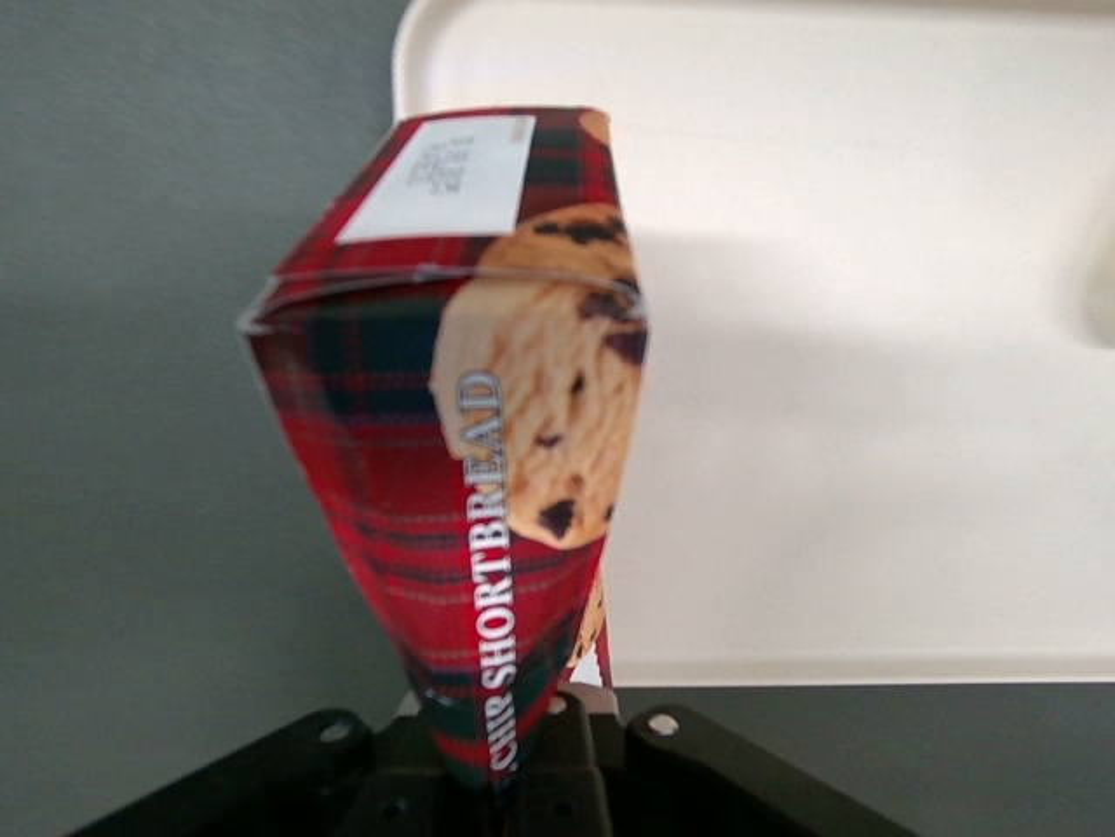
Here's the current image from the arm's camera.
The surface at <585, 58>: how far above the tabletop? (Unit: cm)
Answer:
Its height is 0.0 cm.
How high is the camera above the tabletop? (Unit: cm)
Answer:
The camera is at 25.8 cm.
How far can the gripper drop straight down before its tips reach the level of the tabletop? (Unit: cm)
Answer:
The drop is 11.5 cm.
